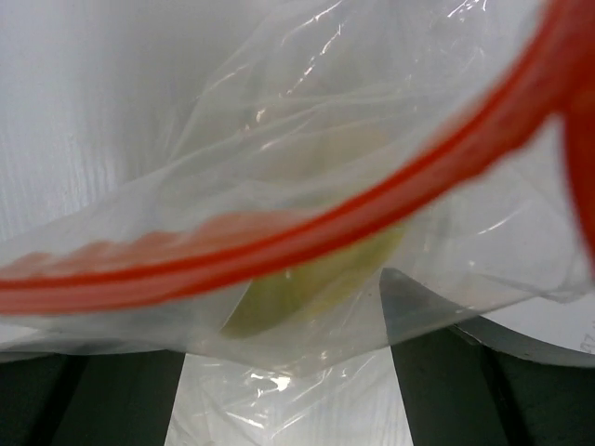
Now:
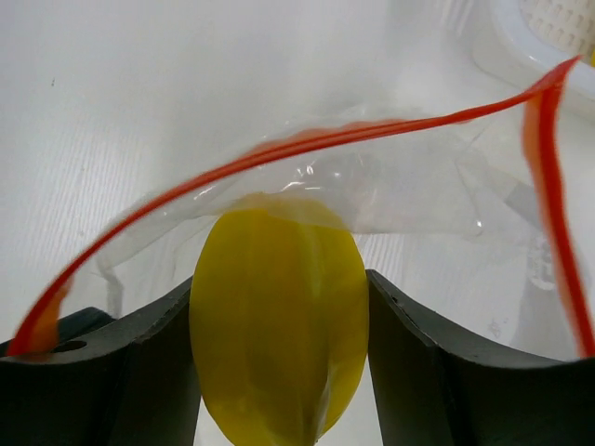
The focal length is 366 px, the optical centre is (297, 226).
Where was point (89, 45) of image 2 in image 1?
out of view
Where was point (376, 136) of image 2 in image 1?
out of view
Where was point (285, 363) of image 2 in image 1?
moved
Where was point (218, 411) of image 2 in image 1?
moved
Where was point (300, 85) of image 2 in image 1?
out of view
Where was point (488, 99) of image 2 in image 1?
out of view
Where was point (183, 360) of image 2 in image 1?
on the gripper
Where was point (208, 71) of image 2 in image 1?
out of view
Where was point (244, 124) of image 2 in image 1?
out of view
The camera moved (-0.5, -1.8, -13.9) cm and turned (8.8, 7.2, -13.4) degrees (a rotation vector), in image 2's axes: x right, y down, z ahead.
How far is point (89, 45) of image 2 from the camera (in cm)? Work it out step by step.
Match in image 1: out of view, so can't triangulate
Estimated depth ≈ 27.2 cm
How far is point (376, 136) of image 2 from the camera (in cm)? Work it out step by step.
Match in image 1: out of view, so can't triangulate
Estimated depth ≈ 28.5 cm
